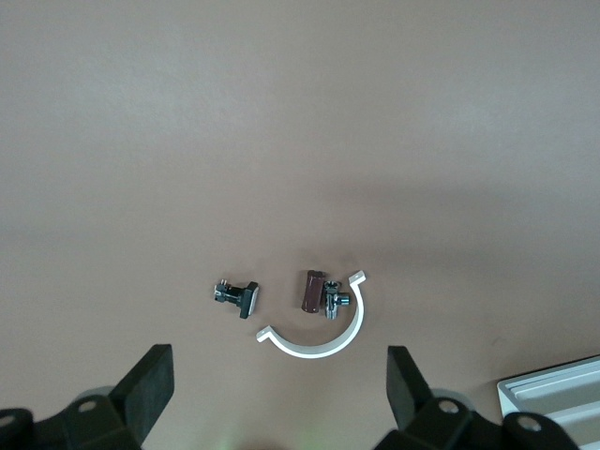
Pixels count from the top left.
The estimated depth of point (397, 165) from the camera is 539 mm.
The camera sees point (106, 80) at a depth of 493 mm.
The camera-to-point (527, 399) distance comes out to 622 mm.
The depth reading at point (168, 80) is 497 mm.
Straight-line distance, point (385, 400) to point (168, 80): 625 mm.
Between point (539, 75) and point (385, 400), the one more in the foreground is point (539, 75).
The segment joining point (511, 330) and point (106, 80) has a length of 741 mm.
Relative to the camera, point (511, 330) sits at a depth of 617 mm.
